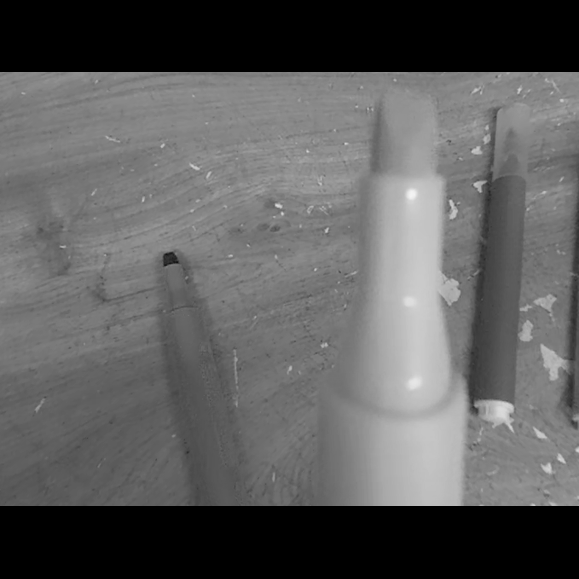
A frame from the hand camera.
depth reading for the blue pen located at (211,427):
8.5 in
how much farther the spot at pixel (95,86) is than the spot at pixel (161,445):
2.1 in
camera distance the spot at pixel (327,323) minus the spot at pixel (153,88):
-1.6 in
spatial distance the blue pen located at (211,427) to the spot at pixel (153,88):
6.1 in
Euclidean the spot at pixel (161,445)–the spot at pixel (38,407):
2.0 in
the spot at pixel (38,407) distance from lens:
9.4 in
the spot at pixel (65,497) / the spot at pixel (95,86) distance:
6.7 in
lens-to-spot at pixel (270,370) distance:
9.2 in
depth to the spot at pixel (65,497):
8.9 in
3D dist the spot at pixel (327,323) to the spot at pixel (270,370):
1.1 in
